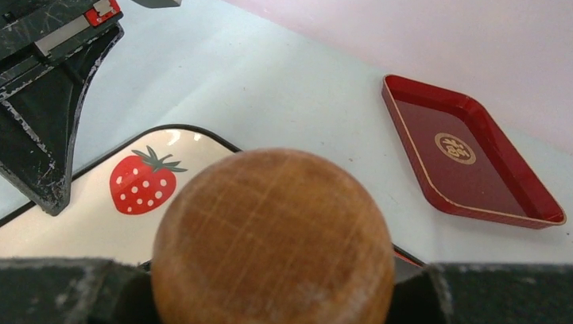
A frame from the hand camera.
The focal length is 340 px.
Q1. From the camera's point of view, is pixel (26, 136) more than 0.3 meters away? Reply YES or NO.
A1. NO.

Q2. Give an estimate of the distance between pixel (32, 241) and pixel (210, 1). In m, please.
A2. 0.453 meters.

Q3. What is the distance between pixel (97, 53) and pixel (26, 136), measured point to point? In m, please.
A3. 0.061 meters.

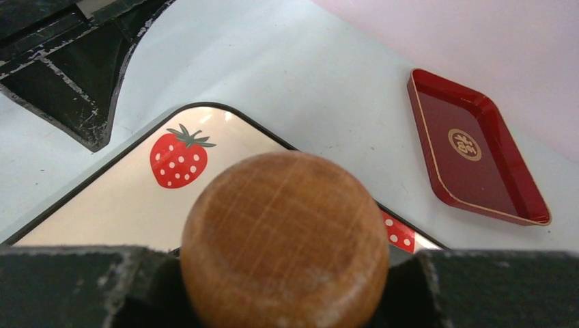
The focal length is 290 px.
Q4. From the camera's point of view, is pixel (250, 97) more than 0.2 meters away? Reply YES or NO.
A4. YES.

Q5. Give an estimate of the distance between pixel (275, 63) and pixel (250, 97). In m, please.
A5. 0.077 meters.

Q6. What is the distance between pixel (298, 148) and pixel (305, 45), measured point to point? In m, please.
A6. 0.194 meters.

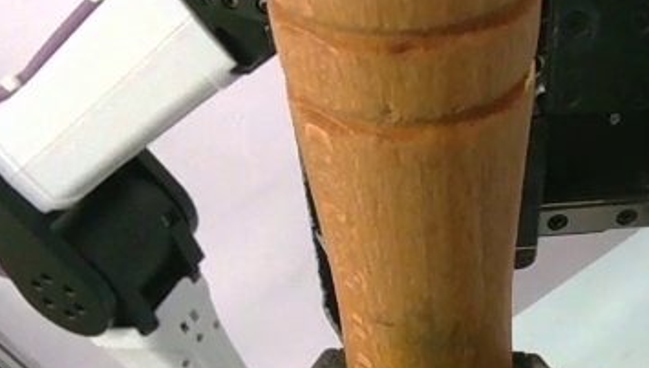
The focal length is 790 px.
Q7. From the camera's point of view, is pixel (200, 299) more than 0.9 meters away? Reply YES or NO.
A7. NO.

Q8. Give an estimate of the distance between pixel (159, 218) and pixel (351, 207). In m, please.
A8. 0.393 meters.

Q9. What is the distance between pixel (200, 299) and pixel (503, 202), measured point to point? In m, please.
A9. 0.424 meters.

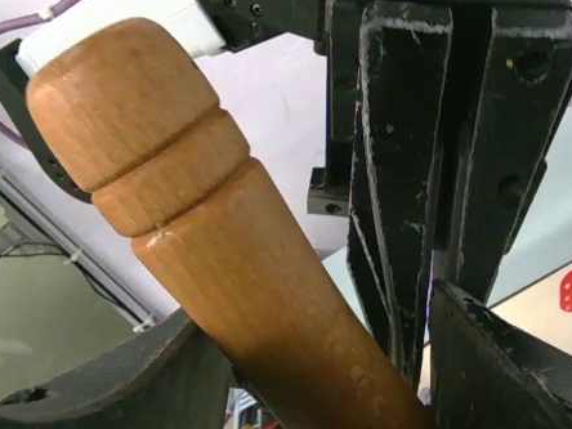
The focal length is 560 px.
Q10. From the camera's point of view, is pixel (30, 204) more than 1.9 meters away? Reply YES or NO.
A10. NO.

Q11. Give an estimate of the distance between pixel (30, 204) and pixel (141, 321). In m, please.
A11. 0.259 meters.

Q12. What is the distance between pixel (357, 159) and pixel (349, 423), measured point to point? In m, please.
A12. 0.085 meters.

